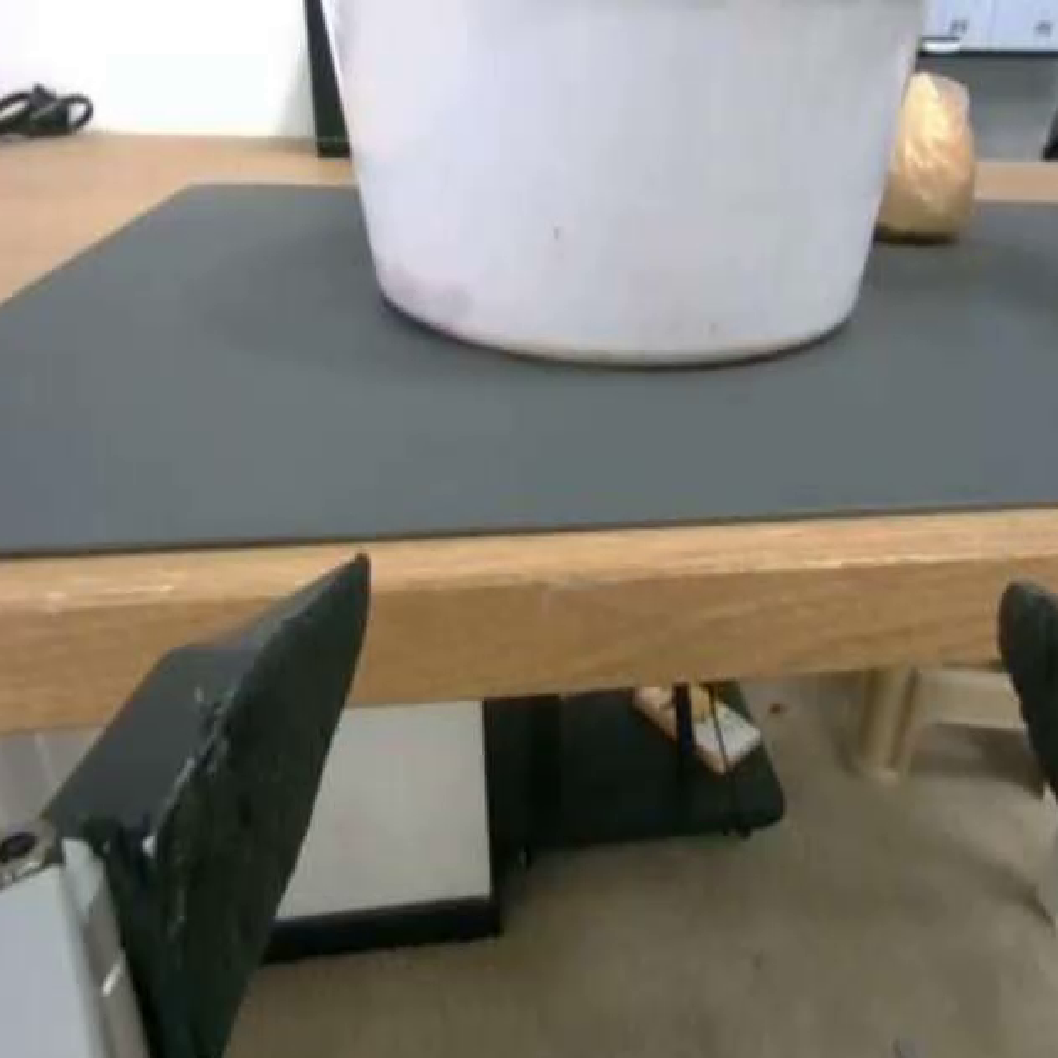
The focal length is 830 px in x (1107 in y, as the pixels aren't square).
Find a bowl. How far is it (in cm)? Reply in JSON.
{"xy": [619, 169], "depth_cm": 24.5}
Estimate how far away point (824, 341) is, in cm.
32.5
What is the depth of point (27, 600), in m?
0.17
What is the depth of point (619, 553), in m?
0.20
